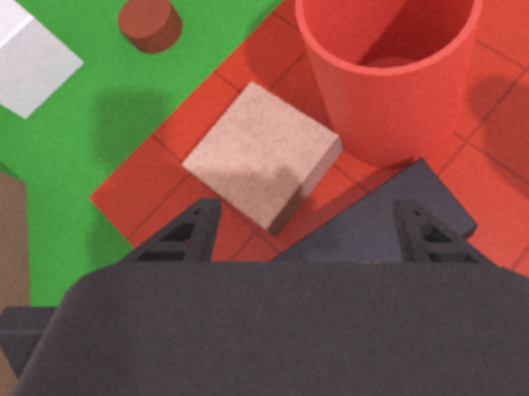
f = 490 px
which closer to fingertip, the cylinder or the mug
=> mug
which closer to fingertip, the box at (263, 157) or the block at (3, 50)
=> box
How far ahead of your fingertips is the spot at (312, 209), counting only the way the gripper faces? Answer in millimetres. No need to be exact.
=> 111
